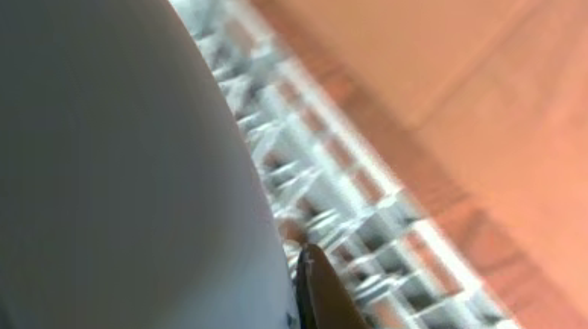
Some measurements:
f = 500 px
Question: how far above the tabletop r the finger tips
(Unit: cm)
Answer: The tips are 34.5 centimetres up.

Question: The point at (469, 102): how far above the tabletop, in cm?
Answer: Its height is 8.3 centimetres.

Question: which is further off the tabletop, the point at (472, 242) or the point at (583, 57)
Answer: The point at (583, 57) is higher.

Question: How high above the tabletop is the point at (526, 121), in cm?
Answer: Its height is 11.4 centimetres.

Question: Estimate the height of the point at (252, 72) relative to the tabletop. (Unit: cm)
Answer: It's 7.7 centimetres up.

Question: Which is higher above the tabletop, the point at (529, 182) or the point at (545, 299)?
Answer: It's the point at (529, 182).

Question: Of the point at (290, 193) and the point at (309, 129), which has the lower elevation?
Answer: The point at (290, 193) is lower.

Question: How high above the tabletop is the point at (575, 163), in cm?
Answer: It's 11.8 centimetres up.

